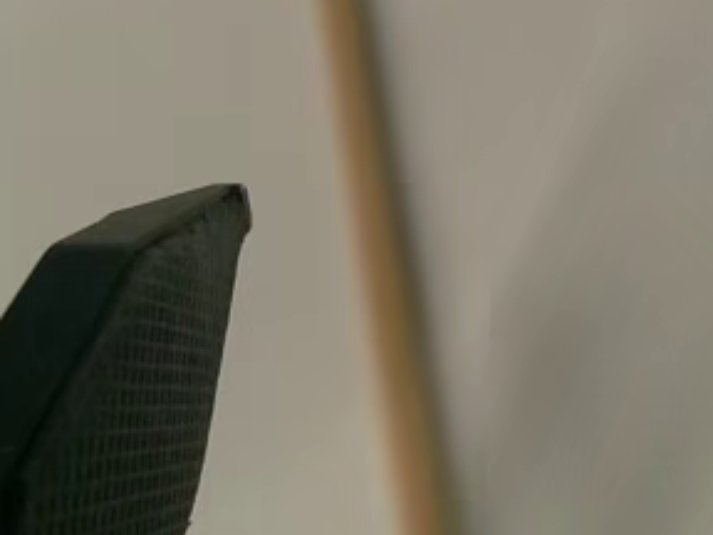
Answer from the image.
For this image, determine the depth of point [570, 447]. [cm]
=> Depth: 14.9 centimetres.
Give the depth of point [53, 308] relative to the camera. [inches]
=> Approximately 2.8 inches.
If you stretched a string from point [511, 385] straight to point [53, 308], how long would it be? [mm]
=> It comes to 96 millimetres.
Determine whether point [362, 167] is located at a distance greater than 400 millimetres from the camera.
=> no
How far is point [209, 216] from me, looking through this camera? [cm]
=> Close to 9.3 centimetres.
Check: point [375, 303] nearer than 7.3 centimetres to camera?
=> no
